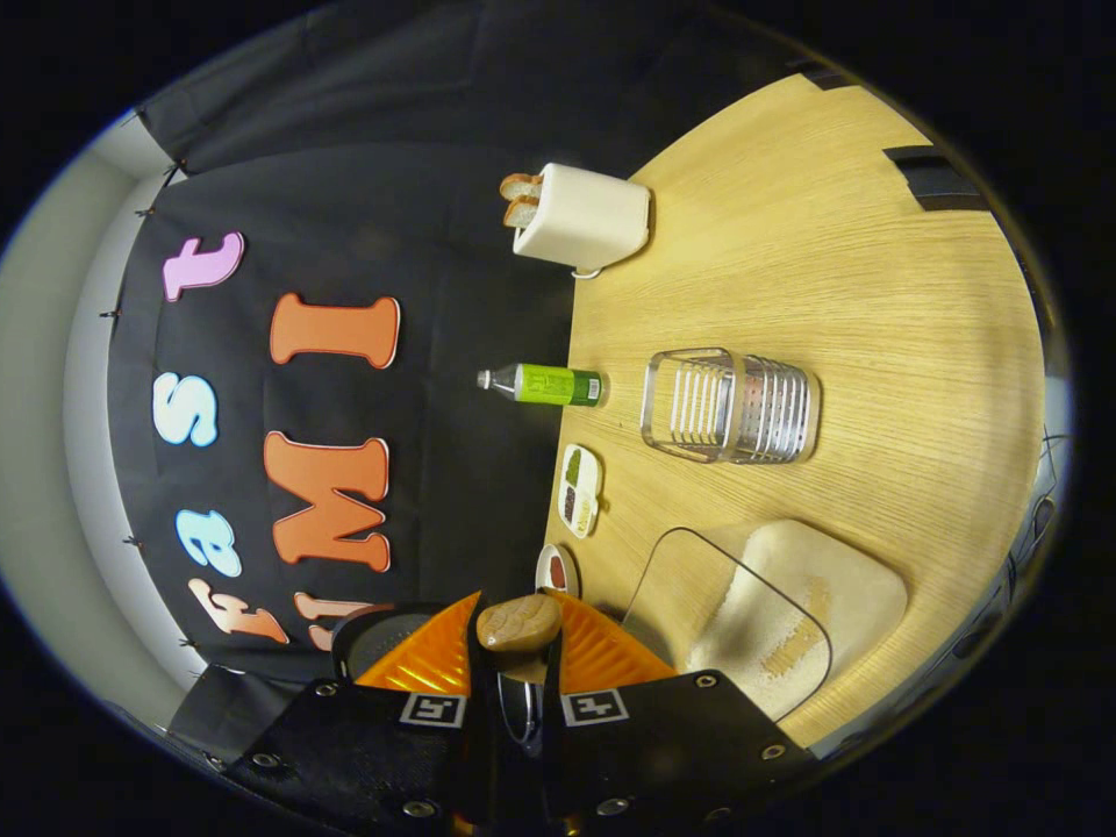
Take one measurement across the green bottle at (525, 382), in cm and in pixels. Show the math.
Actual span ≈ 19.4 cm
Edge pixels: (478, 378), (602, 390)
Span in the image = √((602 − 478)² + (390 − 378)²) = 125 px
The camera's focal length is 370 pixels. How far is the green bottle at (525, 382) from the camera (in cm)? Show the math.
Depth = focal length × actual span / span in the image = 370 × 19.4 / 125 = 57.4 cm
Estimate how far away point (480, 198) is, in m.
0.702
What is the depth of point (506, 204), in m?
0.715
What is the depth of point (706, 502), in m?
0.345
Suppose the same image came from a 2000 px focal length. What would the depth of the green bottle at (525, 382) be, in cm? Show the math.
Depth = focal length × actual span / span in the image = 2000 × 19.4 / 125 = 310.4 cm
